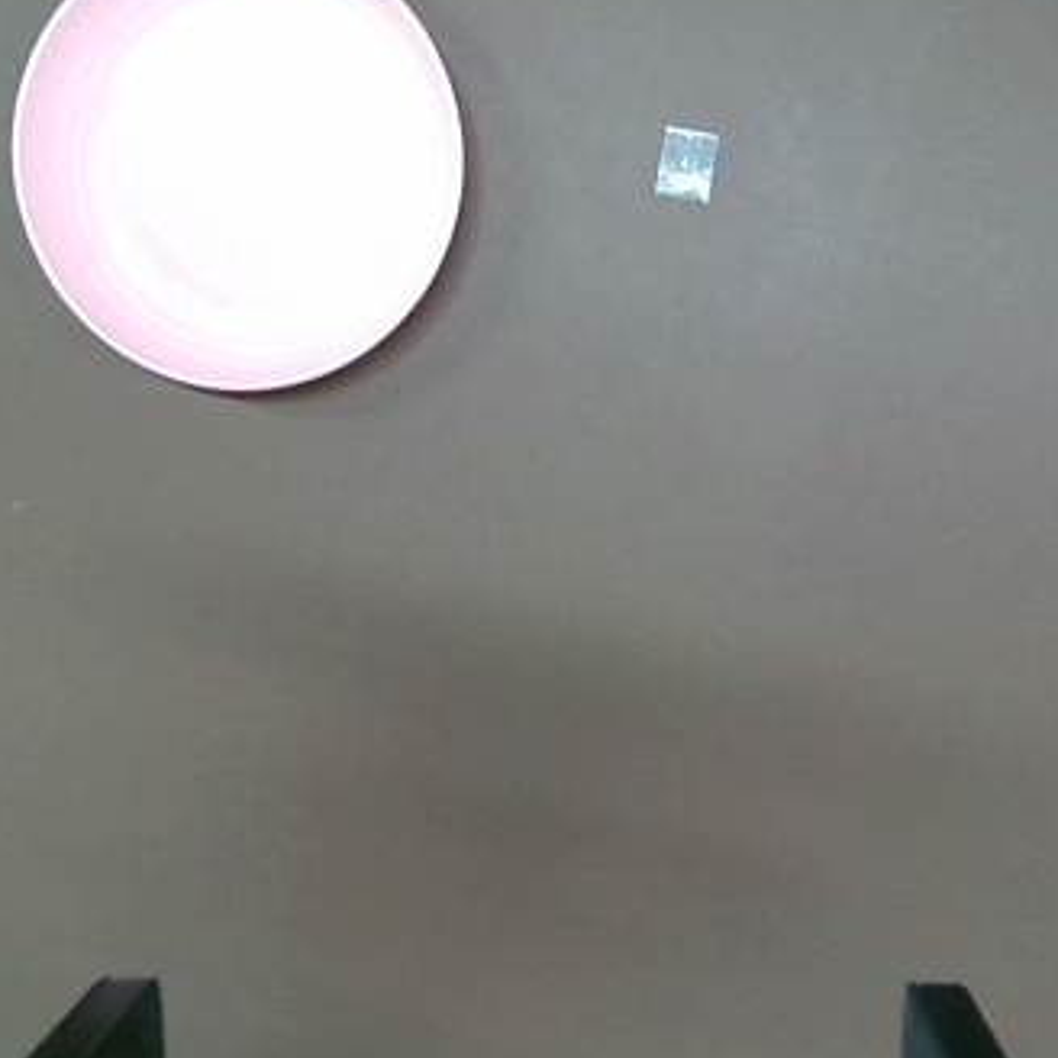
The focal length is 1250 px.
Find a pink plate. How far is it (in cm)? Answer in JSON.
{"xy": [237, 133], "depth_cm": 55.5}
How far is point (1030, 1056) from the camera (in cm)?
59.6
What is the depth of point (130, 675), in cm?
59.4
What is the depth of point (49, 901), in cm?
60.9
